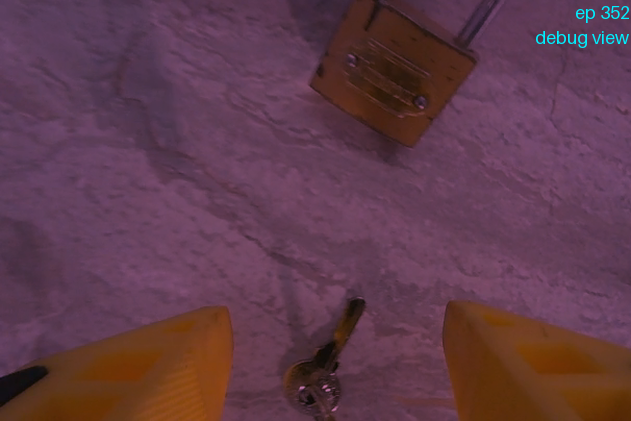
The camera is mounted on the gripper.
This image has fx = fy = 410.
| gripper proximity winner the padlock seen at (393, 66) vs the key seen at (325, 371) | key |
